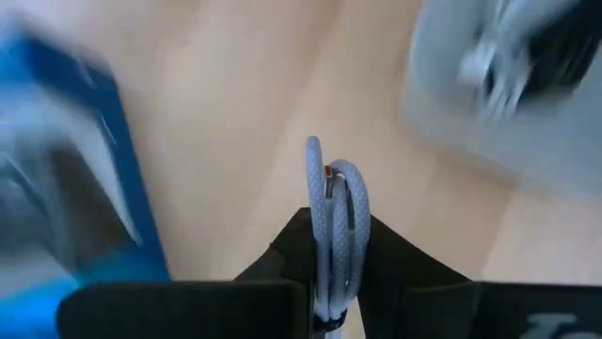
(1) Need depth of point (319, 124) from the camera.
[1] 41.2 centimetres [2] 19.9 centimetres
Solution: 2
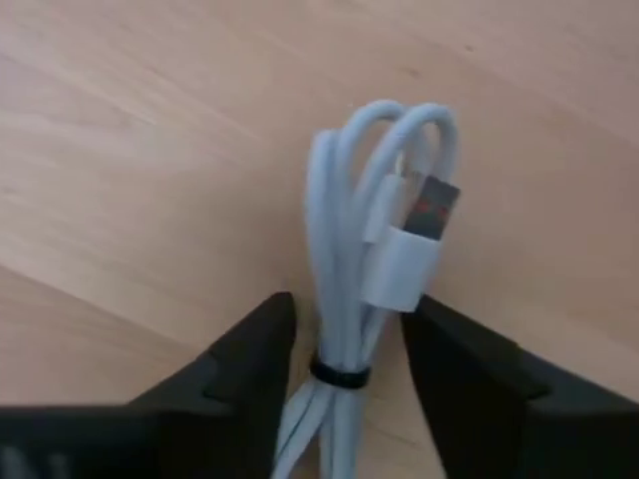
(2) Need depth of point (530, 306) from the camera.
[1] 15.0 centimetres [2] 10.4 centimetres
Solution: 2
